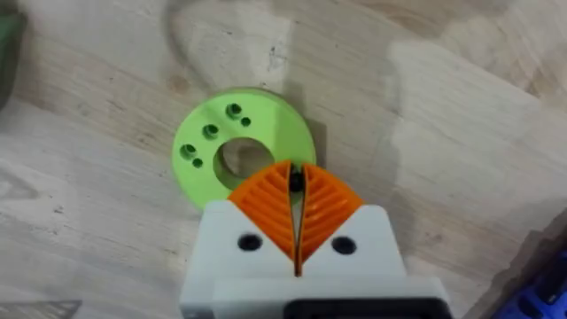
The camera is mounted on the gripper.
Q: What's the camera depth reading for the spot at (322, 162)?
A: 22.2 centimeters
Q: Which is nearer in depth, the spot at (249, 134) or the spot at (158, 221)?
A: the spot at (249, 134)
Q: please estimate depth for the spot at (498, 223)
A: 24.3 centimeters
Q: Give me the range from the camera to the spot at (96, 228).
A: 24.2 centimeters
Q: Order the spot at (268, 39) and the spot at (140, 237) by distance to the camera: which is closest?
A: the spot at (268, 39)
Q: Can you measure the spot at (268, 39) to the spot at (96, 228)?
A: 18.7 centimeters
Q: How much is the distance from the spot at (498, 223) to the spot at (322, 162)?
A: 14.4 centimeters
